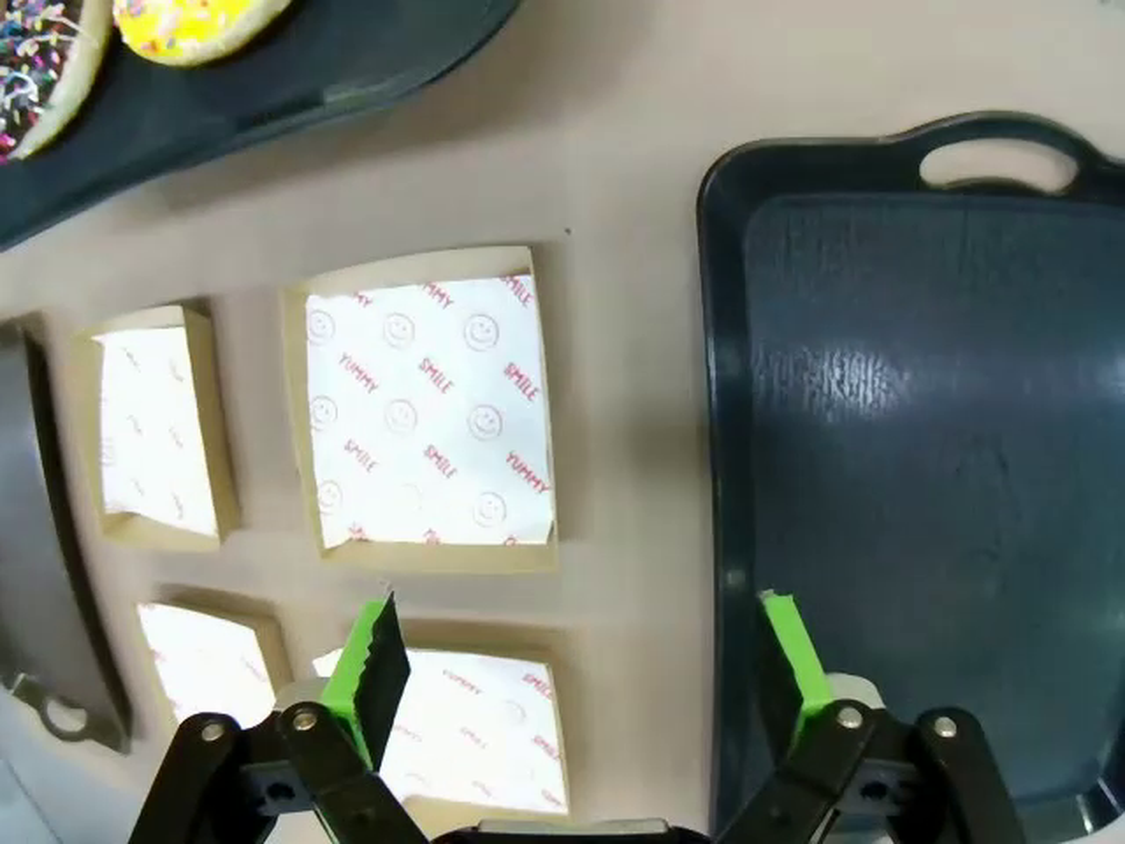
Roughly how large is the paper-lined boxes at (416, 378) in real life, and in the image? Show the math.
Actual size ≈ 16.4 cm
Edge pixels: (405, 257), (434, 572)
Size in pixels = √((434 - 405)² + (572 - 257)²) = 316 px
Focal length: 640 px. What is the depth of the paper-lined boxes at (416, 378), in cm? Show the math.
Depth = focal length × actual size / size in pixels = 640 × 16.4 / 316 = 33.2 cm
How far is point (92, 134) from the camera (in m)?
0.219
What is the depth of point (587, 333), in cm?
29.0
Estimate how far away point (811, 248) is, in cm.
25.6
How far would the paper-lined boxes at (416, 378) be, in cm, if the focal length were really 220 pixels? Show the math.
Depth = focal length × actual size / size in pixels = 220 × 16.4 / 316 = 11.4 cm
